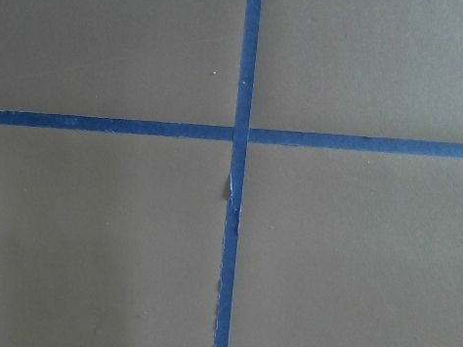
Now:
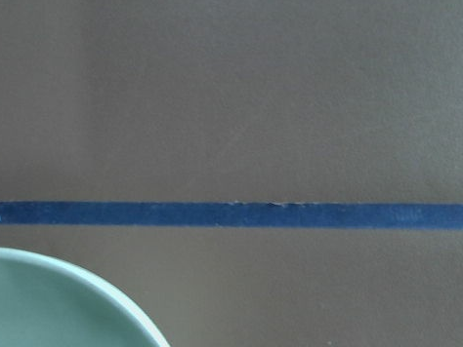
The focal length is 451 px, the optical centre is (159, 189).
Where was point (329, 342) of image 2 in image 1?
[25, 189]
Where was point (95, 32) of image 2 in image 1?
out of view
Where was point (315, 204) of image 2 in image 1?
[21, 112]
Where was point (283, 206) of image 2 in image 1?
[3, 112]
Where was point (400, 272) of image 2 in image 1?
[64, 152]
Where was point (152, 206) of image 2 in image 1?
out of view
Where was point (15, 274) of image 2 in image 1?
out of view
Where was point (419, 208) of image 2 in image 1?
[75, 118]
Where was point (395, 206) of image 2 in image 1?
[63, 116]
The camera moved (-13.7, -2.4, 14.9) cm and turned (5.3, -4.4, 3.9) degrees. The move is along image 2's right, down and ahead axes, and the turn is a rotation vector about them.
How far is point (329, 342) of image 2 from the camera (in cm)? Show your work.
Match in image 1: (25, 189)
Lens distortion: small
Without the rotation = (25, 189) rotated by (-5.3, 4.4, -3.9) degrees = (63, 238)
Shift in x = 63 - 329 = -266 px
Pixels from centre = 63 - 159 = -96 px
Depth = (focal length · move right - pixels from centre · move ahead) / shift = (451 · (-13.7) - (-96) · 14.9) / (-266) = (-6178.7 - (-1430.4)) / (-266) = -4748.3 / (-266) = 17.9 cm
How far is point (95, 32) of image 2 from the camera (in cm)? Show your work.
Match in image 1: out of view, so can't triangulate
Depth ≈ 18.7 cm
